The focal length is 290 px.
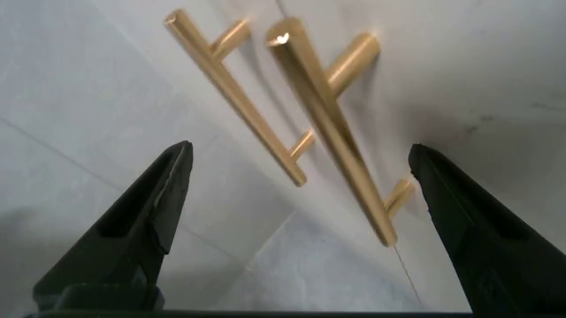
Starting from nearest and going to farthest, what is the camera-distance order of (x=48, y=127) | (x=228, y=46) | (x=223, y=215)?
(x=228, y=46)
(x=48, y=127)
(x=223, y=215)

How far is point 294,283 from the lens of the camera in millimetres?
771

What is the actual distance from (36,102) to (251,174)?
42.7 cm

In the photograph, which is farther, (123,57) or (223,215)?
(223,215)

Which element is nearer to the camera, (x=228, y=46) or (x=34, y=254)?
(x=228, y=46)

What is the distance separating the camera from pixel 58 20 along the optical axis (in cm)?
39.0

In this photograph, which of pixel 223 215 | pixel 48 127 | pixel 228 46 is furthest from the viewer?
pixel 223 215

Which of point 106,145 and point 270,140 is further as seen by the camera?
point 106,145

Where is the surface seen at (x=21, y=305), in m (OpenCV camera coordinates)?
(-0.479, 0.271, 0.532)

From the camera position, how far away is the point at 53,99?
1.394 feet

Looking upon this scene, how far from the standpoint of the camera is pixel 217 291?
830 mm

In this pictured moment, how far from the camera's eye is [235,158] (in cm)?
66.7

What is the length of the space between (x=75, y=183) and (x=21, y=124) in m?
0.122

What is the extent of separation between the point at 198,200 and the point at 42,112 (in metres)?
0.329

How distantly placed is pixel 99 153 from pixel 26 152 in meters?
0.095

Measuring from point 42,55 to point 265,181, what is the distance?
1.648 feet

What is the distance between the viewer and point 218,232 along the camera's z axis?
29.07 inches

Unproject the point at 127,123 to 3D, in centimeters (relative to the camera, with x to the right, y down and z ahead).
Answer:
(-26.6, -6.0, 49.8)

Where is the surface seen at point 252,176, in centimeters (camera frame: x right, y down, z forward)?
(-7.3, 4.5, 72.1)

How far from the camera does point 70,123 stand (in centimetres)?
45.1

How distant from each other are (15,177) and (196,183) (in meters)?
0.297

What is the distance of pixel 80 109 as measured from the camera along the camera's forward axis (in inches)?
17.71

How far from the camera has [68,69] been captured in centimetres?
41.8
